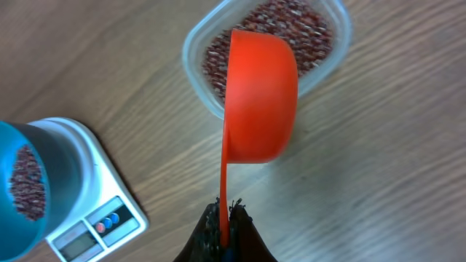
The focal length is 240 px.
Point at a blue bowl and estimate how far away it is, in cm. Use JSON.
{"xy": [23, 232], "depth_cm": 31.1}
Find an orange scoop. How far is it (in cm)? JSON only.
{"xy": [261, 101], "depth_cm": 8.4}
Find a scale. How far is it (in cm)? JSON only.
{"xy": [105, 220], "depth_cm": 33.5}
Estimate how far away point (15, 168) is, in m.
0.333
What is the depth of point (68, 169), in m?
0.285
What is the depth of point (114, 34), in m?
0.344
